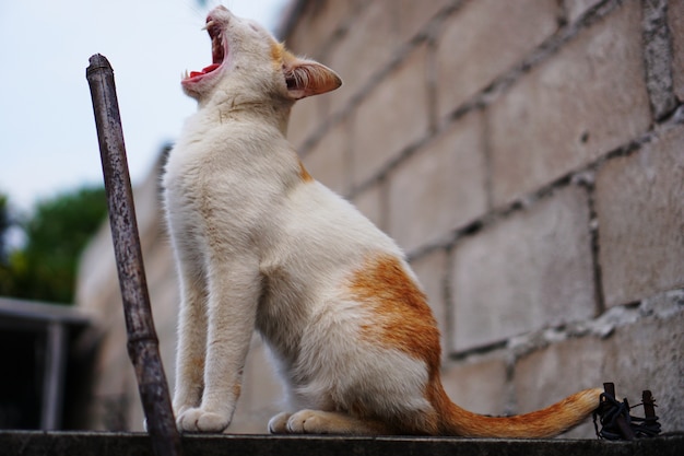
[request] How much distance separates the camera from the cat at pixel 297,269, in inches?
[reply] 39.0in
